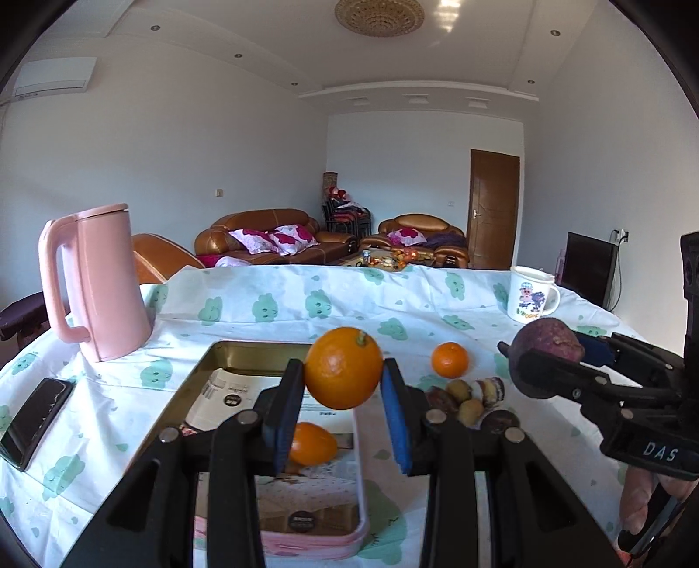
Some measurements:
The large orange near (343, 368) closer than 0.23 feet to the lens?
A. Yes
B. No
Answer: B.
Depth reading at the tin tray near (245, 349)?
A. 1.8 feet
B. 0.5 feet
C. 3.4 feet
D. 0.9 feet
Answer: D.
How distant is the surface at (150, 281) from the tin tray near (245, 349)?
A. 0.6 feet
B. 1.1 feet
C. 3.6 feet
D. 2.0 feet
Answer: C.
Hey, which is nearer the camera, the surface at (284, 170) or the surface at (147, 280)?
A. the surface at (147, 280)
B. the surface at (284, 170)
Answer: A.
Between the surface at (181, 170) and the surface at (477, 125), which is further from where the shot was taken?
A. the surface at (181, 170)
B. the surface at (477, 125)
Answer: B.
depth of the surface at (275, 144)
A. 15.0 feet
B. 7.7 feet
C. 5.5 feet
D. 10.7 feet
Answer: D.
